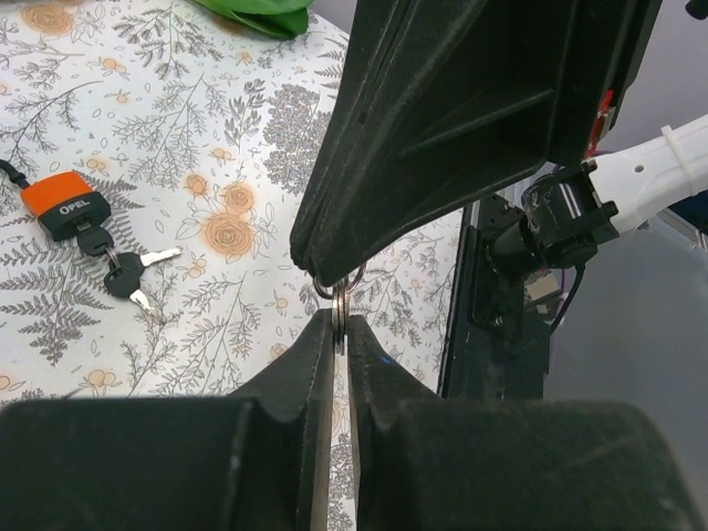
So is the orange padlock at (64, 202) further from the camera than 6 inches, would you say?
yes
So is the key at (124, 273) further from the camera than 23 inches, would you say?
no
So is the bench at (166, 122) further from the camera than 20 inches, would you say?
no
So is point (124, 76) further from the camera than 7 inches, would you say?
yes
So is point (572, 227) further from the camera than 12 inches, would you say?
yes
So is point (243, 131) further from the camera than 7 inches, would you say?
yes
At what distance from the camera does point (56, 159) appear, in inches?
13.6
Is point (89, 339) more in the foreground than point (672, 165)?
yes
